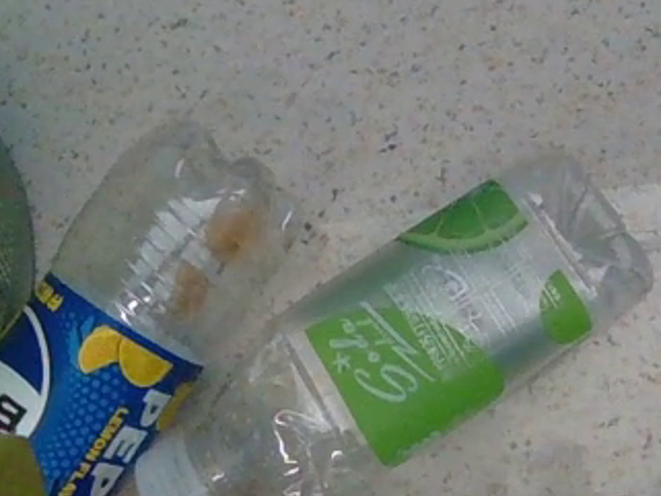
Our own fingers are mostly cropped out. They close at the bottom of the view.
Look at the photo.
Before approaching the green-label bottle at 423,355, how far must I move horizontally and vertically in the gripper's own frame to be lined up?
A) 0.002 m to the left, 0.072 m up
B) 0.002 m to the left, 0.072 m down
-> B) 0.002 m to the left, 0.072 m down
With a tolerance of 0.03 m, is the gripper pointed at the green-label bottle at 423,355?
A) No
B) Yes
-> A) No
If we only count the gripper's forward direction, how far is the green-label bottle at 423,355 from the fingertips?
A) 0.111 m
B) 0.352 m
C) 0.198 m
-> A) 0.111 m
